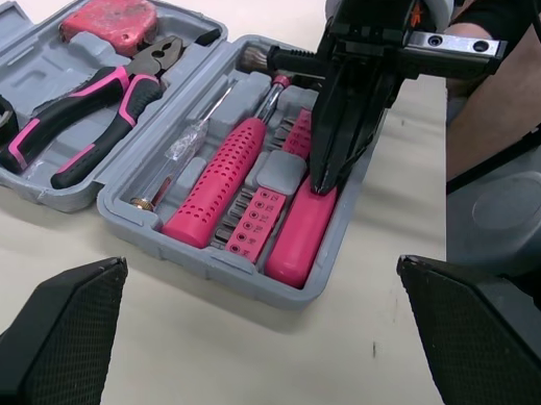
Operator: To grasp the pink dotted handle at [193, 225], what opening width is needed in centimetres? Tell me briefly.
Robot: I'd estimate 2.0cm.
Operator: From where the camera stands, is the case or the pink dotted handle at [193, 225] closer? Tell me briefly.
Robot: The pink dotted handle is closest.
Operator: In the actual world, the pink dotted handle at [193, 225] is how far from the case at [32, 68] in centimetres? Tell me briefly.
Robot: They're about 16.8cm apart.
